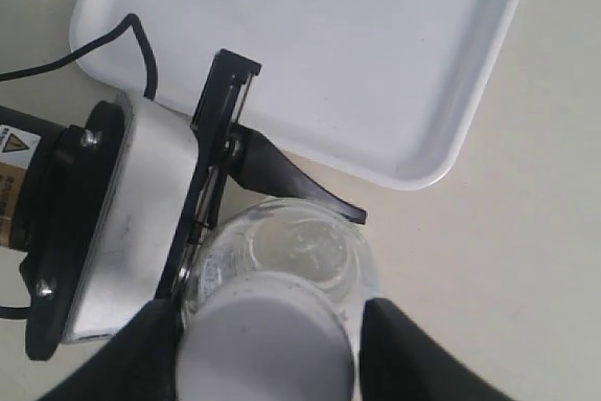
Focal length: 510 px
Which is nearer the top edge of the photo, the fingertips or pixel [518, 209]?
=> Pixel [518, 209]
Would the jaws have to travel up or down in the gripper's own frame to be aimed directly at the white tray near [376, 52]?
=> Up
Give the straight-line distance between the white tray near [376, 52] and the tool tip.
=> About 0.252 meters
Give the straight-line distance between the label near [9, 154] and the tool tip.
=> About 0.132 meters
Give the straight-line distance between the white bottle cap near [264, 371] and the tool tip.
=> About 0.011 meters
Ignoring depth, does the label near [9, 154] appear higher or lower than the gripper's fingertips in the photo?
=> Higher
